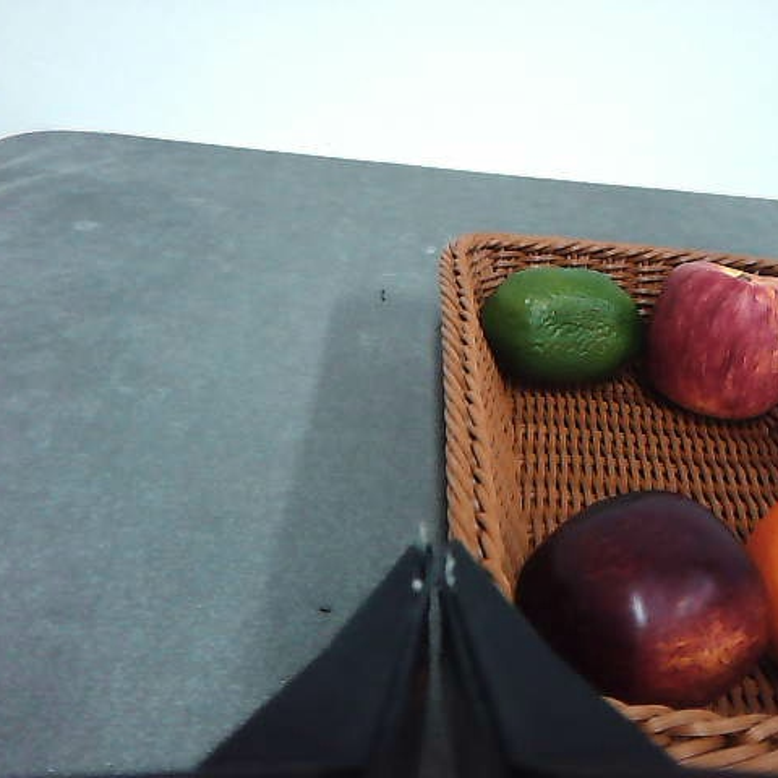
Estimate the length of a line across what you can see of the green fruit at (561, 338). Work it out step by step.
Real size: about 5.7 cm
Endpoints: (561, 268), (561, 384)
Size in the image = 384 - 268 = 116 px
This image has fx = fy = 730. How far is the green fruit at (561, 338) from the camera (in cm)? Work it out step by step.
Depth = focal length * real size / size in the image = 730 * 5.7 / 116 = 35.9 cm
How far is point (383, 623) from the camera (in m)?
0.097
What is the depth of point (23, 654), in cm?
23.2
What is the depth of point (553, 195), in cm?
67.9
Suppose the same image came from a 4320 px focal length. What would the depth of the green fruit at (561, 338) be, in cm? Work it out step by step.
Depth = focal length * real size / size in the image = 4320 * 5.7 / 116 = 212.3 cm
